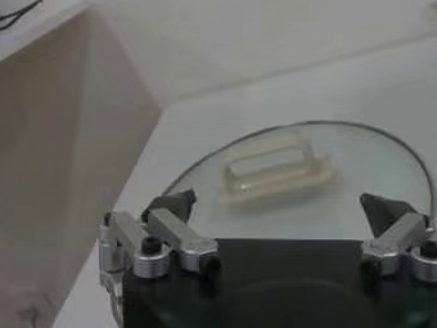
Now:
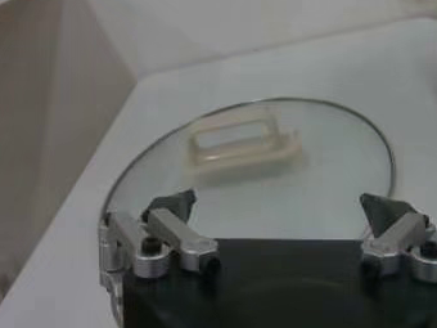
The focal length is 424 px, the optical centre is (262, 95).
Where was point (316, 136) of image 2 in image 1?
[350, 160]
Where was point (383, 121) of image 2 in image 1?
[417, 142]
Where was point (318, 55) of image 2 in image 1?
[343, 77]
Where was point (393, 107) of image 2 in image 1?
[426, 127]
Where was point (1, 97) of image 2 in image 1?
[31, 129]
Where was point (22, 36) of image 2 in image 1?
[51, 69]
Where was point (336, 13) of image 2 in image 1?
[358, 33]
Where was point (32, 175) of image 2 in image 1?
[62, 205]
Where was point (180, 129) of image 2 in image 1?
[211, 156]
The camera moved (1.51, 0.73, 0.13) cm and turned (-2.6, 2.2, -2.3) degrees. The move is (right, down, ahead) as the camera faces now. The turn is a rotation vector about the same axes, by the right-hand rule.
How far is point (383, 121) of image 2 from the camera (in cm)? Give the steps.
Match in image 1: (417, 142)
Lens distortion: small
Without the rotation = (417, 142) rotated by (2.6, -2.2, 2.3) degrees = (397, 128)
Shift in x = 397 - 383 = 14 px
Pixels from centre = 397 - 262 = 135 px
Depth = (focal length · move right - pixels from centre · move ahead) / shift = (424 · 1.51 - 135 · 0.13) / 14 = (640.24 - 17.55) / 14 = 622.69 / 14 = 44.5 cm
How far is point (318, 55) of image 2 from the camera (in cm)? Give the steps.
Match in image 1: (343, 77)
Lens distortion: small
Without the rotation = (343, 77) rotated by (2.6, -2.2, 2.3) degrees = (327, 61)
Shift in x = 327 - 318 = 9 px, too small to triangulate
Depth ≈ 61.7 cm
